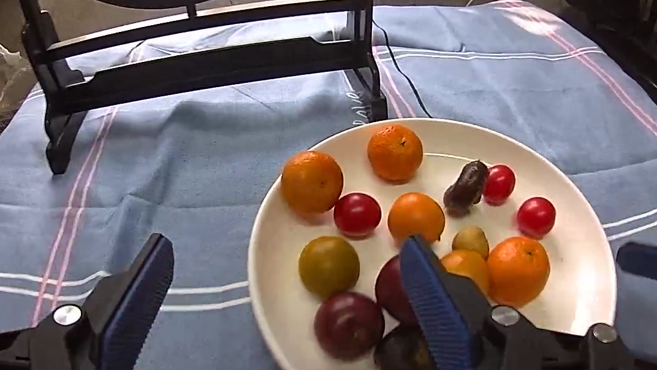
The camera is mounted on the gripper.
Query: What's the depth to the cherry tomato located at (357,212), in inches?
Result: 10in
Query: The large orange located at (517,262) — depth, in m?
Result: 0.19m
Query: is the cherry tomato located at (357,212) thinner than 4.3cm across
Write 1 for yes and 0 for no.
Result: 1
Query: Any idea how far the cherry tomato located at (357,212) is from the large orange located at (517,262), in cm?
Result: 11cm
